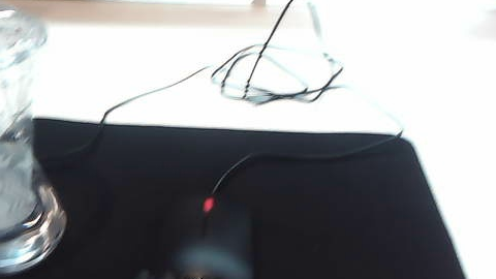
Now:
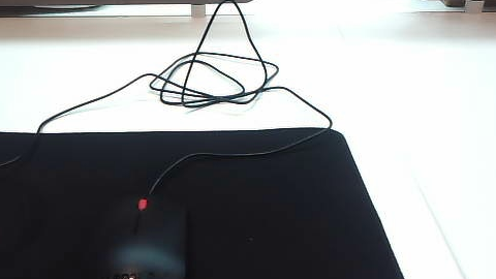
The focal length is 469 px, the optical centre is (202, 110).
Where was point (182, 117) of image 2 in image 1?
[243, 113]
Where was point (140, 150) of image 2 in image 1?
[202, 145]
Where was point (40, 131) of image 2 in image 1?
[104, 122]
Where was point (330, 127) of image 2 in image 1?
[399, 135]
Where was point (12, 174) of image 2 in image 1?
[79, 161]
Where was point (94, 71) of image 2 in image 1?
[155, 60]
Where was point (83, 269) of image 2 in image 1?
[149, 264]
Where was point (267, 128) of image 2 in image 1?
[332, 130]
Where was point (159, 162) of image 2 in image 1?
[222, 160]
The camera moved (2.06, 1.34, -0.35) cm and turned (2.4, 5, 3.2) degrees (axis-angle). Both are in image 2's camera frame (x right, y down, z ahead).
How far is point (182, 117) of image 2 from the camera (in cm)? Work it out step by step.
Match in image 1: (243, 113)
Lens distortion: small
Corrected for the turn = (243, 113) rotated by (-2.4, -5, -3.2) degrees = (203, 131)
Shift in x = 203 − 182 = 21 px
Pixels from centre = 203 − 202 = 1 px
Depth = (focal length × move right − pixels from centre × move ahead) / shift = (469 × 2.06 − 1 × (-0.35)) / 21 = (966.14 − (-0.35)) / 21 = 966.49 / 21 = 46.0 cm
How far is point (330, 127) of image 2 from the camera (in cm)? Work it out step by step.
Match in image 1: (399, 135)
Lens distortion: small
Corrected for the turn = (399, 135) rotated by (-2.4, -5, -3.2) degrees = (354, 144)
Shift in x = 354 − 330 = 24 px
Pixels from centre = 354 − 202 = 152 px
Depth = (focal length × move right − pixels from centre × move ahead) / shift = (469 × 2.06 − 152 × (-0.35)) / 24 = (966.14 − (-53.2)) / 24 = 1019.34 / 24 = 42.5 cm
